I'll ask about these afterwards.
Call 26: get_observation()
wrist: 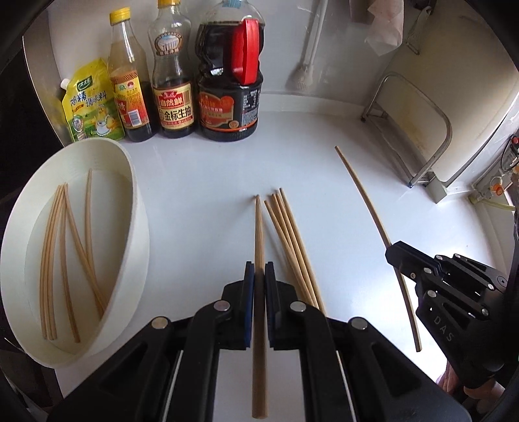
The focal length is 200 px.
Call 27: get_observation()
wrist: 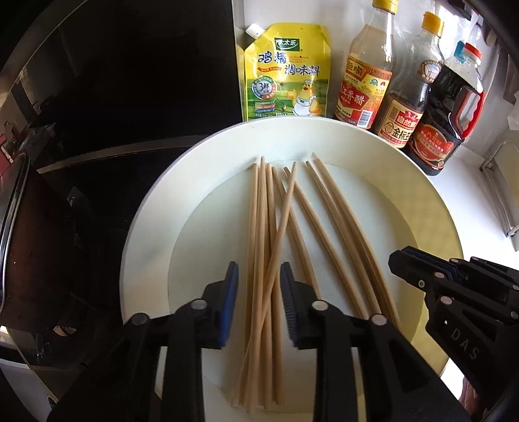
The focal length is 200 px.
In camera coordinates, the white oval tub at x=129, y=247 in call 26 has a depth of 13 cm.
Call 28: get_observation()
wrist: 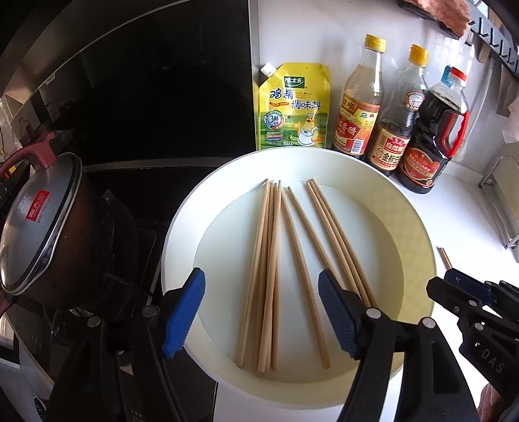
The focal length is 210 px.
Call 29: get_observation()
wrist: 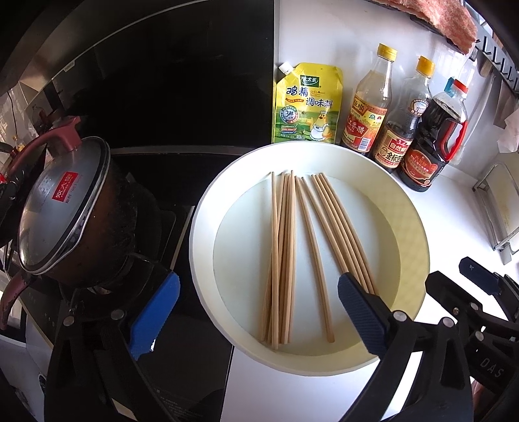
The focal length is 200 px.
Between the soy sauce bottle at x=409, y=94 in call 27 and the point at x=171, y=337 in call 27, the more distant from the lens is the soy sauce bottle at x=409, y=94 in call 27.
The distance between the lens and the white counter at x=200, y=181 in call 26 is 27 cm.
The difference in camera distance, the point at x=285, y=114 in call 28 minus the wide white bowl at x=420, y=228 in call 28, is 15 cm.
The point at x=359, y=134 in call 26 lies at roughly 38 cm from the camera.
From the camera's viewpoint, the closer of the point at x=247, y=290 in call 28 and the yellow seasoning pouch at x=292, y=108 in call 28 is the point at x=247, y=290 in call 28.
